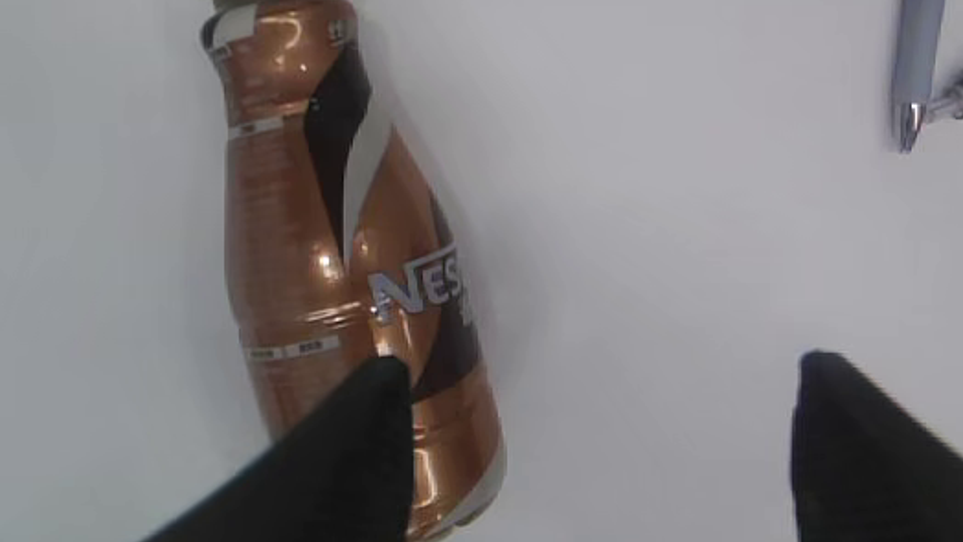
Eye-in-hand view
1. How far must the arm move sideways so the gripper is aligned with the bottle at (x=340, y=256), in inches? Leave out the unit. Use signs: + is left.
+2.4
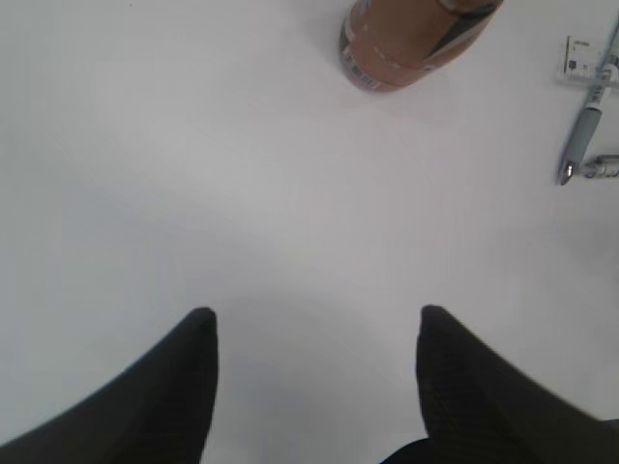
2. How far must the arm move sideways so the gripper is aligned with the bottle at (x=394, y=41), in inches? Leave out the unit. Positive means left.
-1.5
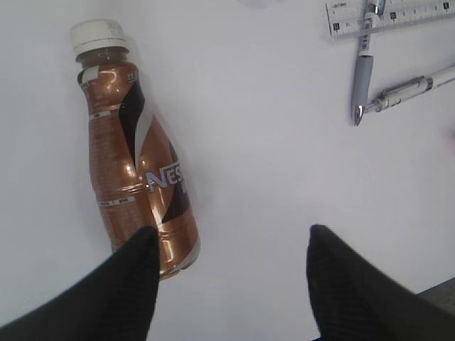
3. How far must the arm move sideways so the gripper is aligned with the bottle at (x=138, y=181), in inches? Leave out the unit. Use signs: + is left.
+2.2
